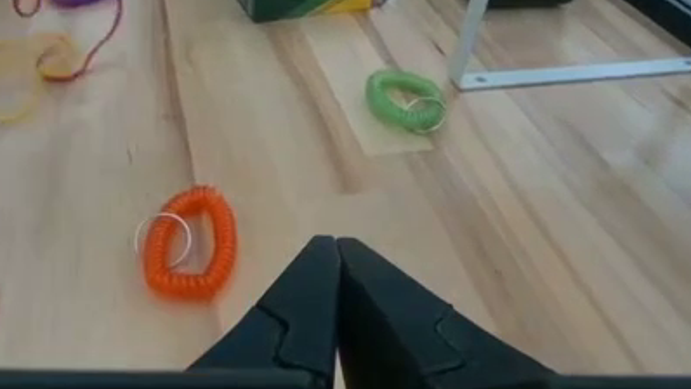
Which one is more distant from the lens: the spot at pixel [532, 344] or the spot at pixel [495, 179]? Reply in plain English.
Answer:
The spot at pixel [495, 179].
Could you estimate how far the spot at pixel [651, 318] is from the camera (mm)? Roughly is fine. Reply in plain English.
Answer:
Its depth is about 262 millimeters.
Could you check if the spot at pixel [290, 209] is closer to the camera than 500 millimeters?
Answer:
yes
Say the depth of the spot at pixel [202, 129]. [mm] Roughly is fine. Reply in plain English.
Answer:
Maybe 307 millimeters.
Let me know whether the spot at pixel [400, 131] is farther from the camera than 100 millimeters.
Answer:
yes
Please give distance of the spot at pixel [495, 179] from the spot at pixel [400, 131]. [mm] Roughly is fine. Reply in plain English.
Answer:
It's about 59 millimeters.
